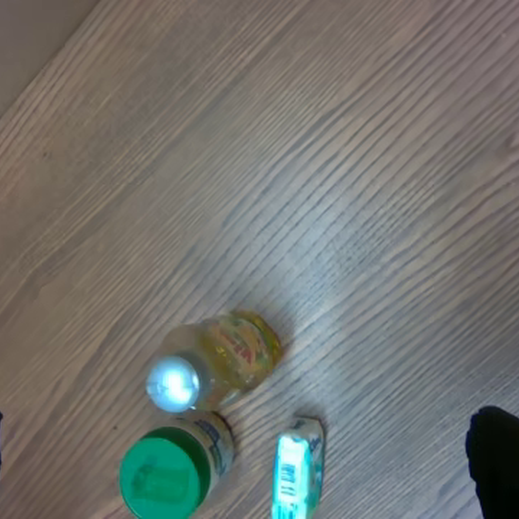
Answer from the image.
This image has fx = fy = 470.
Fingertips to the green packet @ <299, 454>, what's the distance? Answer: My estimate: 27.6 centimeters.
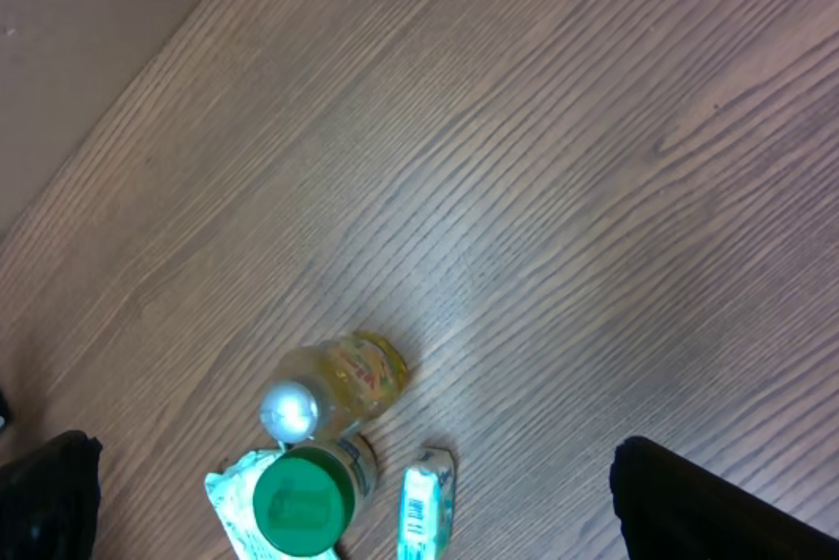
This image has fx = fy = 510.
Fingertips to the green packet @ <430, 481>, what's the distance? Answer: My estimate: 27.3 centimeters.
